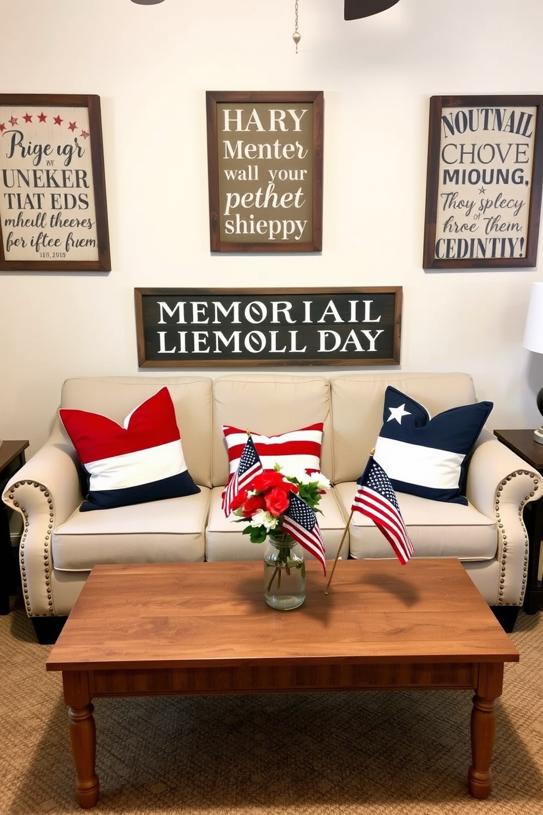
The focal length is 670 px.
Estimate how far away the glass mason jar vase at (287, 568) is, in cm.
194.5
